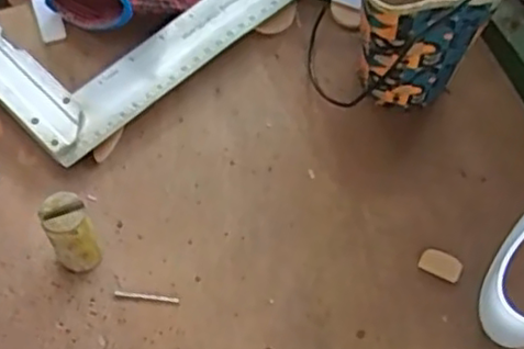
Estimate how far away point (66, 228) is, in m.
0.377
